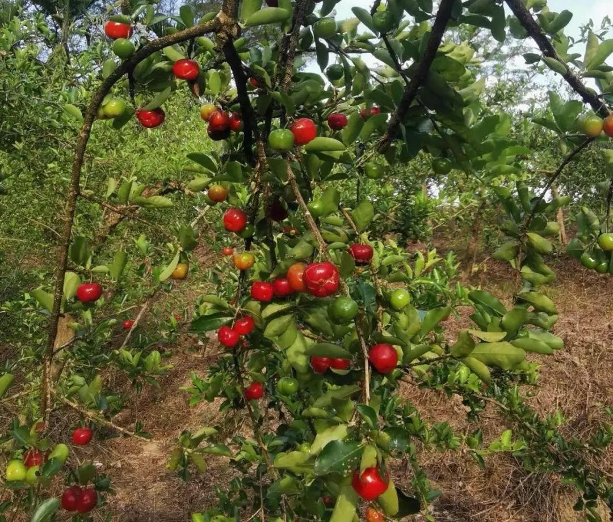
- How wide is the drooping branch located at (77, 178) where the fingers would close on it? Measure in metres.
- 0.007 m
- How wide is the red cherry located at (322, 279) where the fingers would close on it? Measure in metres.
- 0.023 m
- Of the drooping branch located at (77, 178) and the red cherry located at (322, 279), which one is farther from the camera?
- The drooping branch sits farther back.
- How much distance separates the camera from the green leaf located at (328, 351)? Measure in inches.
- 15.8 in.
